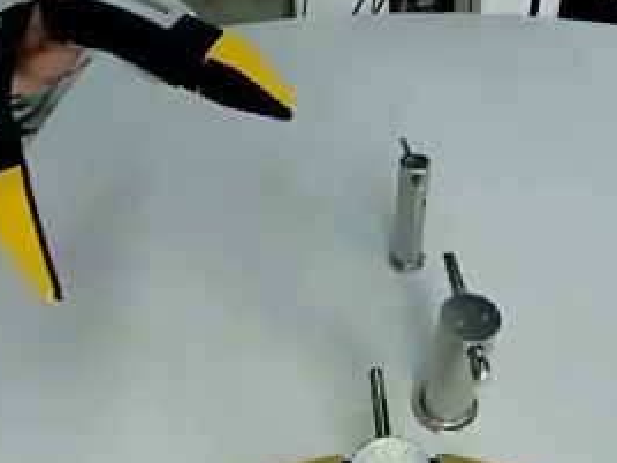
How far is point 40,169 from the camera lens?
1.127 feet

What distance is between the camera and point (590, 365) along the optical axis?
0.19 m

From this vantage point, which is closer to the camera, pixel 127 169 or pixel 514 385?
pixel 514 385

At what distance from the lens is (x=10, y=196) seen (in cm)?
14.9

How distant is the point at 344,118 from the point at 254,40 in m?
0.20

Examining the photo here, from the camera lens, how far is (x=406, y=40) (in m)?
0.47

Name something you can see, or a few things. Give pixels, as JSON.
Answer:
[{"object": "faucet", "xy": [381, 395]}]

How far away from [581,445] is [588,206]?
0.16 m

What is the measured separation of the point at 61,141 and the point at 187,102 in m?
0.12

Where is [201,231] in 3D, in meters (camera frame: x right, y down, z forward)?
(-0.061, 0.000, 0.274)

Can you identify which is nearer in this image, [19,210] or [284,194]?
[19,210]

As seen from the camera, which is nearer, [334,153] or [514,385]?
[514,385]

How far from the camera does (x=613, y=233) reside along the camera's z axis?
0.815 feet

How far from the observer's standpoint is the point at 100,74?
472 mm

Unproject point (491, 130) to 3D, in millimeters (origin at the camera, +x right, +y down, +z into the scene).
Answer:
(133, -76, 335)

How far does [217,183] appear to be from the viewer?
30.7cm

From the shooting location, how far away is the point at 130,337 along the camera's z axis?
0.729 ft

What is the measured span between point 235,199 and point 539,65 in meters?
0.33
